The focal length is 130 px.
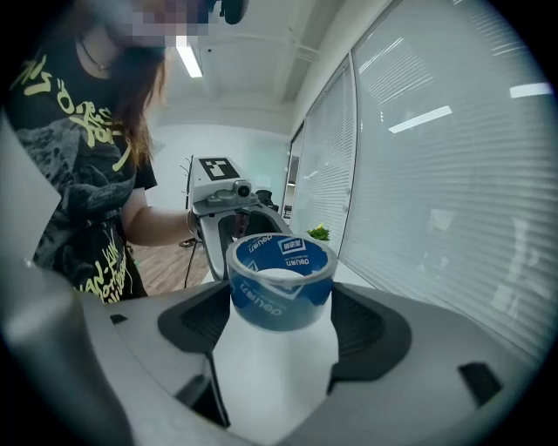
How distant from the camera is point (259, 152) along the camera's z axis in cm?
235.9

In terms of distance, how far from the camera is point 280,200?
8.298 feet

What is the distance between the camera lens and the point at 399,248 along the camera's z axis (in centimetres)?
35.9

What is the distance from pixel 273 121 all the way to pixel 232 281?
3075 millimetres

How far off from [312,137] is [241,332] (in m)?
1.62

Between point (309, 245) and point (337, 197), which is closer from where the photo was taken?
point (309, 245)

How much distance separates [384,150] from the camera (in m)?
0.44

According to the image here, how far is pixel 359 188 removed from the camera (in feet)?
1.95

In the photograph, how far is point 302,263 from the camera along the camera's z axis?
136 mm

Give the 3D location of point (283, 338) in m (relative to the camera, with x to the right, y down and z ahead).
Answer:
(0.008, 0.238, 0.209)

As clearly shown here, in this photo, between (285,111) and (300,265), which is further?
(285,111)

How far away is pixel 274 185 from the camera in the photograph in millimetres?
2471

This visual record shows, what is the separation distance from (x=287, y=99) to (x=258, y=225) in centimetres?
340.2

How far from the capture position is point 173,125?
78.35 inches

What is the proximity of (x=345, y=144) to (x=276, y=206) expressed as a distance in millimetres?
1225

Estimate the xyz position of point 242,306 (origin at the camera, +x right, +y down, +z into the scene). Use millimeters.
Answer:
(-26, 61, 81)

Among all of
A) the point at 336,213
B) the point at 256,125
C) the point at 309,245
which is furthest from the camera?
the point at 256,125

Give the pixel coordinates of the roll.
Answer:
[282,293]
